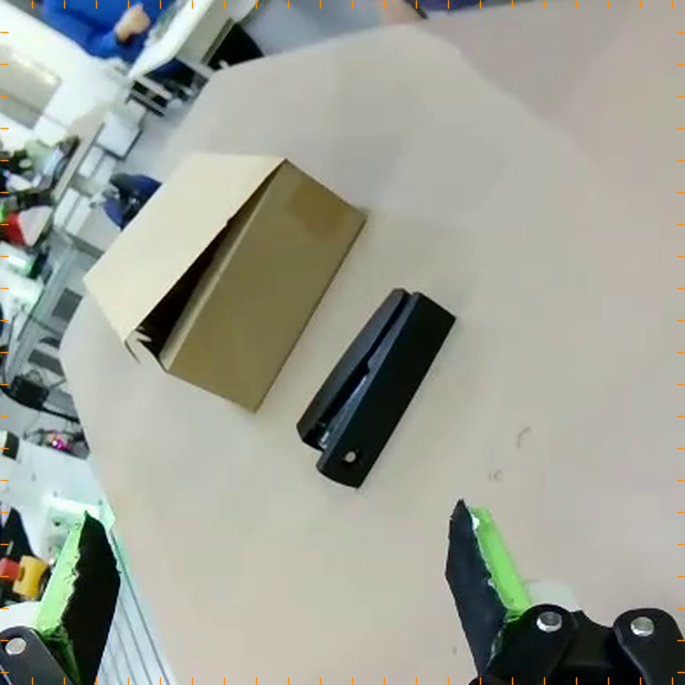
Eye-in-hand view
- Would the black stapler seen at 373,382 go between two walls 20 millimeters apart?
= nope
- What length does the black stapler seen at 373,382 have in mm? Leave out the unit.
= 119
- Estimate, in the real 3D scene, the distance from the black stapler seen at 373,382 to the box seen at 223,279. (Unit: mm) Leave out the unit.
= 157
